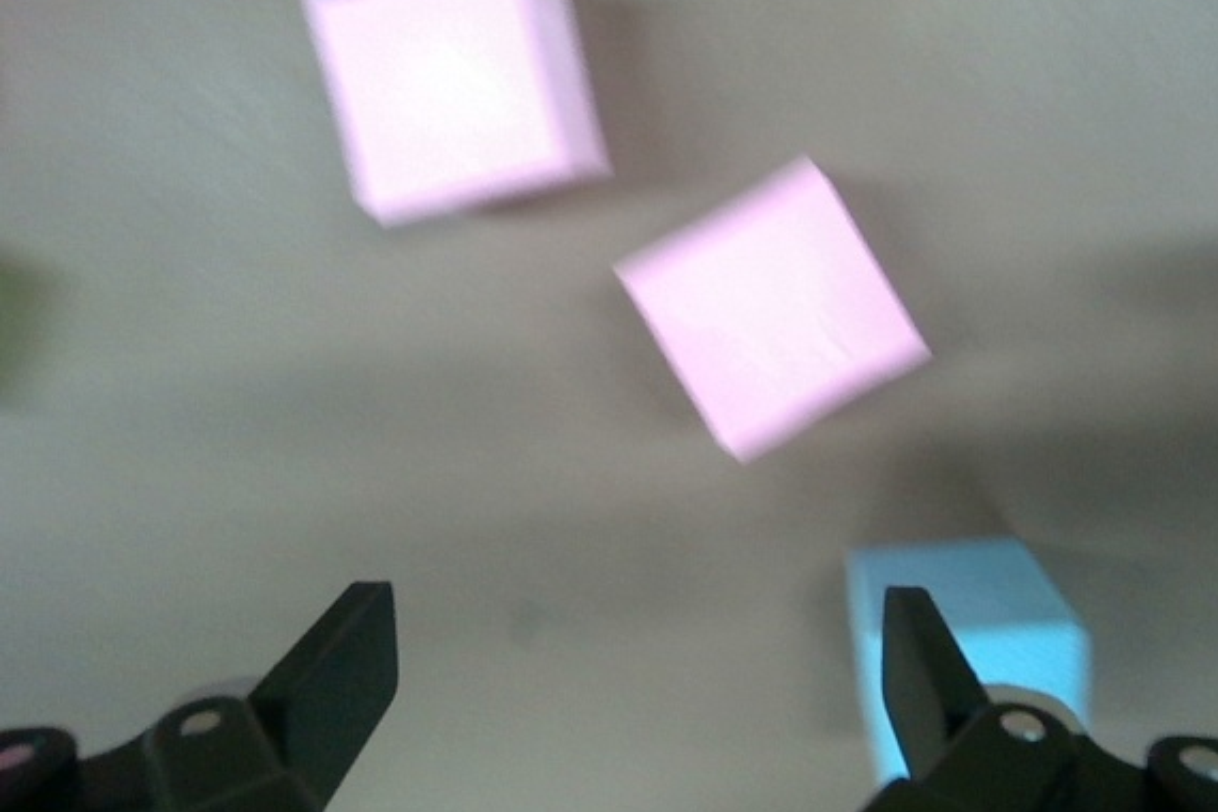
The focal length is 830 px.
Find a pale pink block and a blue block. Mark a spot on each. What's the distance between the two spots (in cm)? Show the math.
Pale pink block: pixel (766, 300), depth ≈ 22.5 cm
Blue block: pixel (1018, 631), depth ≈ 23.5 cm
Offset in the image plane ≈ 11.9 cm
Depth offset = 23.5 − 22.5 = 1.0 cm
Distance = √(offset in the image plane² + depth offset²) = √(11.9² + 1.0²) = 11.9 cm
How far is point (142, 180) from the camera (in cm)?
29.8
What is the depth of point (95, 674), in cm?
33.7
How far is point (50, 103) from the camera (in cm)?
29.7
